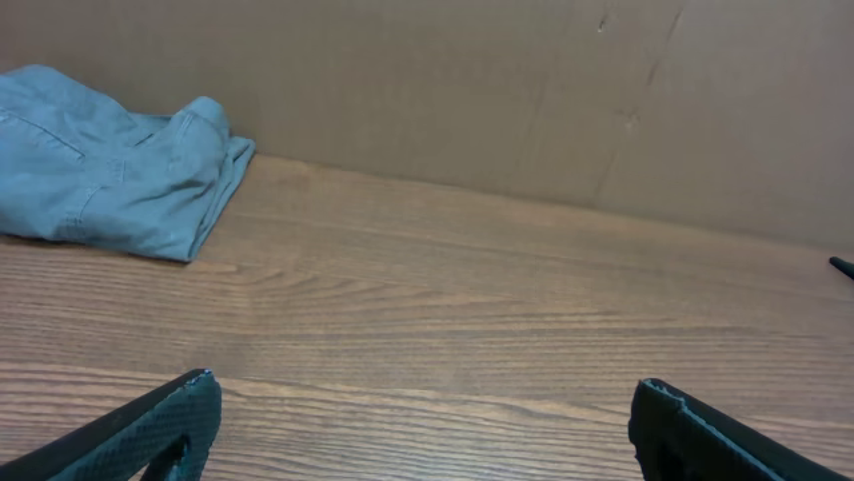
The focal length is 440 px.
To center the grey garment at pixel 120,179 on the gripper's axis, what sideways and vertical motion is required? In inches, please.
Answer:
10.6 inches to the left / 1.7 inches down.
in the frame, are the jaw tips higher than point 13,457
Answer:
Yes.
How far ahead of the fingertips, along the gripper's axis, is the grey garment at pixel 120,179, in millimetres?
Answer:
About 289 millimetres.
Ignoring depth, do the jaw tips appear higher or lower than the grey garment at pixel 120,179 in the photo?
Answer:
Lower.
